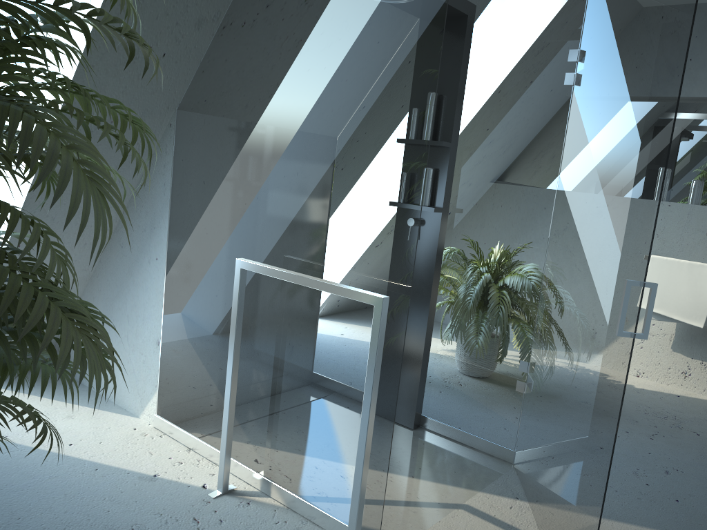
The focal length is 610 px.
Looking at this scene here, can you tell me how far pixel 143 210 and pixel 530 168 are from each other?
1667 mm

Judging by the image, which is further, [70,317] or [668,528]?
[668,528]

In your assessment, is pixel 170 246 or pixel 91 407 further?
pixel 91 407

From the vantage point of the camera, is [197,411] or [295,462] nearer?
[295,462]

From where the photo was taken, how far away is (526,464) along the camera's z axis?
2.49 meters

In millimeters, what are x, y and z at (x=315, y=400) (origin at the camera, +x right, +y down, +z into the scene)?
(-129, 458, 2065)

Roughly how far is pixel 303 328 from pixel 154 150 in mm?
1085

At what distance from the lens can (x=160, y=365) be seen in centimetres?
263

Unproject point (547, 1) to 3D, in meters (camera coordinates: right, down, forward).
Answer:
(0.79, -1.08, 2.51)

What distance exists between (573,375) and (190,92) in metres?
1.77

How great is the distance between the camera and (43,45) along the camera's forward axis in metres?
1.17

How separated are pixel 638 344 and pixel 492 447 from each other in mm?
2037

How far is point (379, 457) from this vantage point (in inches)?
75.0

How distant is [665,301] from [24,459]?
368 centimetres

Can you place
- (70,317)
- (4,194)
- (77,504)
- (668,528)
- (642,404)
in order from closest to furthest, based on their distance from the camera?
(70,317) < (77,504) < (668,528) < (4,194) < (642,404)

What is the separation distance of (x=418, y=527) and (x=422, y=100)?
4.73 ft

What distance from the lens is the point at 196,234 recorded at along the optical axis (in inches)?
95.6

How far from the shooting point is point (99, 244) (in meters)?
2.82

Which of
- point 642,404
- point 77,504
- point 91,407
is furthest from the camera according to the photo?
point 642,404

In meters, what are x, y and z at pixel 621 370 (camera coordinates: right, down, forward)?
(0.72, 0.28, 1.64)

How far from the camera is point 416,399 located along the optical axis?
9.65ft

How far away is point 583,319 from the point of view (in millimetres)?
2004

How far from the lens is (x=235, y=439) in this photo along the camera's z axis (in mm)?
2341
